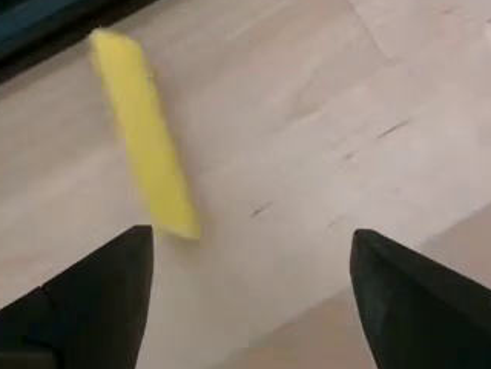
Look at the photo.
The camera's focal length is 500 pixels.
Input: Is the small plain yellow block on the left or right of the gripper as seen in the photo? Reply in plain English.
Output: It's left for the small plain yellow block.
Input: vertical offset, wrist-cam image, gripper line to the small plain yellow block
Report lengths in mm. Roughly is fine. Reply in plain English.
Output: Go 15mm up.
Input: How far is the small plain yellow block beyond where the jaws currently end, along the gripper axis? Report lengths in mm. Roughly is fine. Reply in plain English.
Output: 39mm more.
